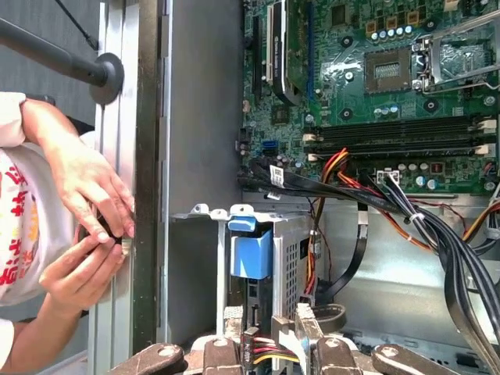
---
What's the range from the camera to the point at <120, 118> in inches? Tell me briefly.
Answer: 19.1 inches or so.
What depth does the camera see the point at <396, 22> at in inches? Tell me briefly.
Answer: 11.5 inches, roughly.
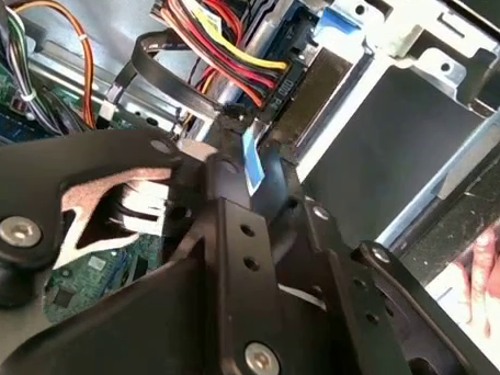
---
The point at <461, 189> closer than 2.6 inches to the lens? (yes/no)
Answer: no
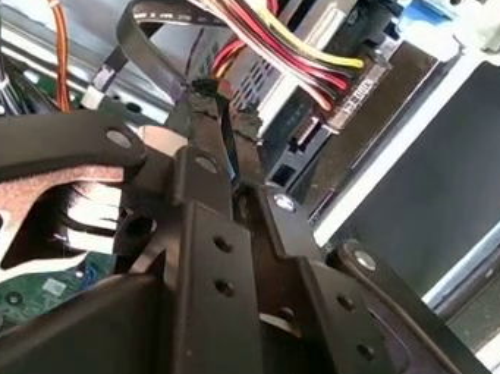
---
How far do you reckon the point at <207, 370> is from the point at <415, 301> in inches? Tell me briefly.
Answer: roughly 2.4 inches
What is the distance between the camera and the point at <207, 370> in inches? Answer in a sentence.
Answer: It's 2.7 inches away.
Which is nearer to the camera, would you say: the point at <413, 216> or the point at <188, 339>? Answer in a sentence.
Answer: The point at <188, 339> is closer.
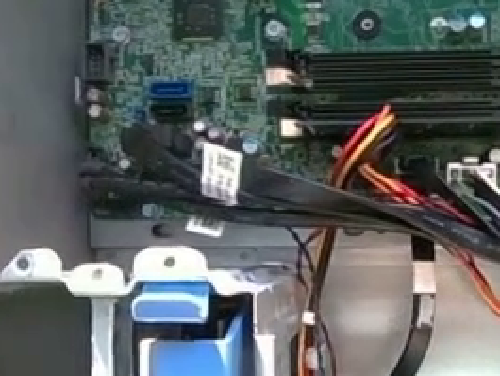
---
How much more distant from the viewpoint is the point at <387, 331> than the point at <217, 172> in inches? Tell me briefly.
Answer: About 3.0 inches.
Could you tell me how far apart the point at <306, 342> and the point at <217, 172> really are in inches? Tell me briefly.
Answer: Best guess: 2.7 inches.
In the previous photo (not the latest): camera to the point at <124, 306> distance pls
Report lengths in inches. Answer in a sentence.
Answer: I'd estimate 3.1 inches.
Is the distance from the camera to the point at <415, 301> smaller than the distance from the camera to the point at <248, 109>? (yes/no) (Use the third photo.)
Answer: yes
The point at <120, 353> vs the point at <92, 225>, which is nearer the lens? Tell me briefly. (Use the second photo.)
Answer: Going with the point at <120, 353>.
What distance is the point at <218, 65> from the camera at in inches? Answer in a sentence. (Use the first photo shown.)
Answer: I'd estimate 12.5 inches.
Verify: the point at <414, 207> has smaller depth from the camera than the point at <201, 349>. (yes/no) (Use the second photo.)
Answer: no
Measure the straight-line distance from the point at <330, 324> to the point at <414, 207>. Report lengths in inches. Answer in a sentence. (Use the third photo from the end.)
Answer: I get 3.7 inches.
